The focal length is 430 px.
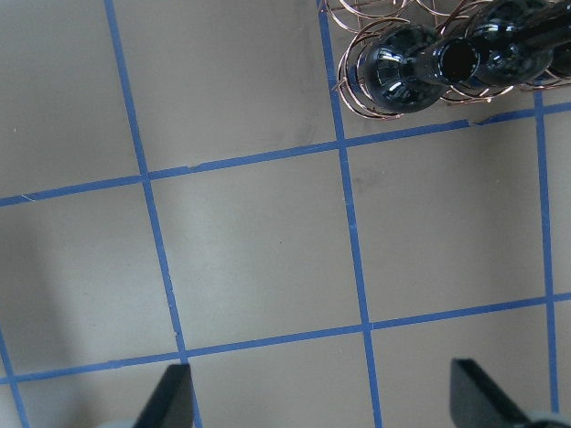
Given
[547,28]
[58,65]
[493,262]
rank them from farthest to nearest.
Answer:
1. [493,262]
2. [58,65]
3. [547,28]

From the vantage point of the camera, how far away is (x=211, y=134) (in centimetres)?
51.3

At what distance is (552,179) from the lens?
517 millimetres

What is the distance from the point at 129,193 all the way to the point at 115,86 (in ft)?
0.42

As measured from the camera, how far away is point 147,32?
493mm

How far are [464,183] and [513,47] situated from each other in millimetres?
220

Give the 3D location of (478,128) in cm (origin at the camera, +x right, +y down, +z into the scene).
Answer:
(23.0, -10.2, 50.7)

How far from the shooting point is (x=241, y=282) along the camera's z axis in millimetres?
545

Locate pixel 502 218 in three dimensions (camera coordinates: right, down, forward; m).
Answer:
(0.269, 0.005, 0.526)

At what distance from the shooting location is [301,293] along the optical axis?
546 mm

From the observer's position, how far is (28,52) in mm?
499

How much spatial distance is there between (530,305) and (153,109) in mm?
533

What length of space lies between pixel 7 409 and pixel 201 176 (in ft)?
1.40

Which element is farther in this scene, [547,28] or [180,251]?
[180,251]

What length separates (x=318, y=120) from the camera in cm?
50.8

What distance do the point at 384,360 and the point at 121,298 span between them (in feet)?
1.16

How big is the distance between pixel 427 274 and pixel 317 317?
0.15 m

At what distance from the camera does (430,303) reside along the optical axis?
1.791 ft

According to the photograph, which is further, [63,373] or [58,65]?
[63,373]

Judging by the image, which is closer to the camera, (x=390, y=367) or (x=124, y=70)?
(x=124, y=70)

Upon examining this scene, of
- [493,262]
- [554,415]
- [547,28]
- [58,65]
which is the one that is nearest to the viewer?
[547,28]

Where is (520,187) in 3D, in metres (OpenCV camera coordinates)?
(0.287, -0.032, 0.519)

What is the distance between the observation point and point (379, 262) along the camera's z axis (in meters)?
0.54
